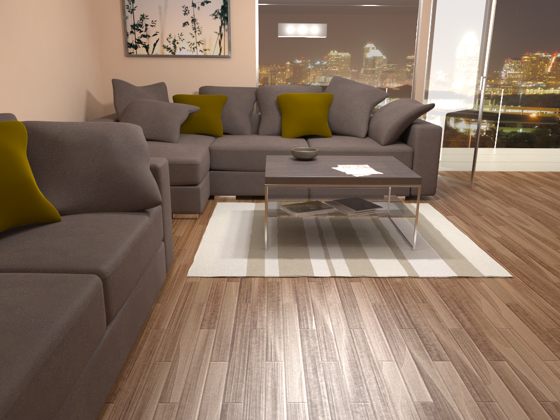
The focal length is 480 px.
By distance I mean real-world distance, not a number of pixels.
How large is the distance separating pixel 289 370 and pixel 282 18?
4727 millimetres

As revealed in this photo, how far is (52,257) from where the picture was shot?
1.95 m

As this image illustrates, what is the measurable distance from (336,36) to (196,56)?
1.71 meters

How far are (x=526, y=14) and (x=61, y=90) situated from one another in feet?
27.3

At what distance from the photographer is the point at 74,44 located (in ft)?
16.8

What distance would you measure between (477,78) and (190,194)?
3.39 metres

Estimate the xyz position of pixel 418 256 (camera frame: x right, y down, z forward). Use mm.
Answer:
(992, 335, 3471)

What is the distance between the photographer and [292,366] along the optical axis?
7.22 feet

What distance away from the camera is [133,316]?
224cm

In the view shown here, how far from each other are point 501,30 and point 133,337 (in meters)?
9.40

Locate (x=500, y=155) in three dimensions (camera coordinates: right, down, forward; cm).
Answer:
(346, -86, 760)

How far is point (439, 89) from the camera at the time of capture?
5.81 m

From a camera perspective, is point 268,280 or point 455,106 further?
point 455,106

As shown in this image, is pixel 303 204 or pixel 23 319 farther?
pixel 303 204

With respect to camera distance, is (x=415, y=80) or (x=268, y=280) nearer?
(x=268, y=280)

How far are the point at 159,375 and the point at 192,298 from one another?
2.42 feet

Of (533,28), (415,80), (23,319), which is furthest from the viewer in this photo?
(533,28)

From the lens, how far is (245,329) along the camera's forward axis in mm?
2503

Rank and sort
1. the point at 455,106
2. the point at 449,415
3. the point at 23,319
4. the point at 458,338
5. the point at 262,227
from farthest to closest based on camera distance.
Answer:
the point at 455,106 → the point at 262,227 → the point at 458,338 → the point at 449,415 → the point at 23,319

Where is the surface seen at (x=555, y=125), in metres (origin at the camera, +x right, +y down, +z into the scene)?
(5.30, -1.63, 9.34)

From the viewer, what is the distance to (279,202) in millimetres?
3853

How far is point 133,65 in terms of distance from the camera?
19.4ft

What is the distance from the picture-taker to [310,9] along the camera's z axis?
5789mm
